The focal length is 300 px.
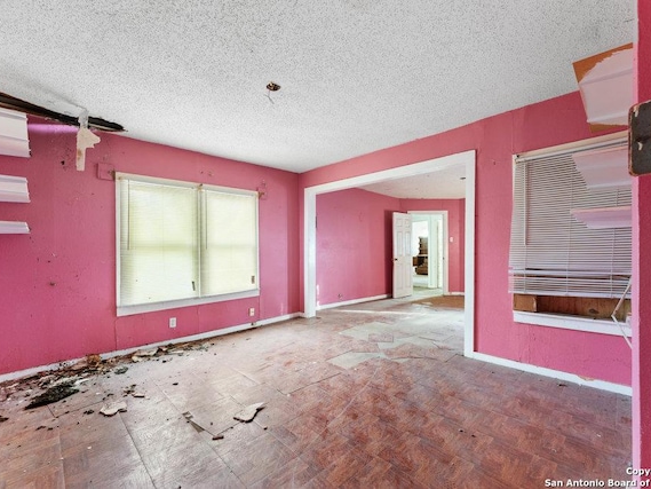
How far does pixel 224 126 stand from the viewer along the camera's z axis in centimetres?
328

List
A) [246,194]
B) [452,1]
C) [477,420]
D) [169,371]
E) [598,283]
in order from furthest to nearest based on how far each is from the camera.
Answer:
[246,194] > [169,371] > [598,283] > [477,420] > [452,1]

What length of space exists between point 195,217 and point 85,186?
1.17 metres

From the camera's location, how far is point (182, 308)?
4.00 meters

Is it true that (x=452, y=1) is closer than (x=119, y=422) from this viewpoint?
Yes

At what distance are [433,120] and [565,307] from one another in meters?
2.25

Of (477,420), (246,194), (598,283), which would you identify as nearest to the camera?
(477,420)

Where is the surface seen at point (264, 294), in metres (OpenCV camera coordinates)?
(-0.97, 0.82, 4.89)

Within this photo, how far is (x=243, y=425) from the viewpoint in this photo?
2099 millimetres

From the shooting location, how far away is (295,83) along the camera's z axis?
7.94 ft

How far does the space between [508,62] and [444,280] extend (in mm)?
6277

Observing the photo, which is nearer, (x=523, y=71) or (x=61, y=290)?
(x=523, y=71)

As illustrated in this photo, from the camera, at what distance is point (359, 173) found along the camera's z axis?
439 centimetres

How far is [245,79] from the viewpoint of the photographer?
2.38 m

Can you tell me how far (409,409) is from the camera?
2.23 metres

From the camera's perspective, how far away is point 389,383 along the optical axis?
2677 millimetres

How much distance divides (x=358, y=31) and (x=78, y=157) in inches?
126

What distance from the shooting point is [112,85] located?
248 cm

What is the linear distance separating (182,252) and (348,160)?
106 inches

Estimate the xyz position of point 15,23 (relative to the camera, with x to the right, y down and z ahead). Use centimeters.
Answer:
(-181, -129, 182)

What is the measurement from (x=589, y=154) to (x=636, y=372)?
1.10 metres

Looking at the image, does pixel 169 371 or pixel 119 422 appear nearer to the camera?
pixel 119 422

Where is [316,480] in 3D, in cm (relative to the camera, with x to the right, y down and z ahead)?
(-4, 125, 157)
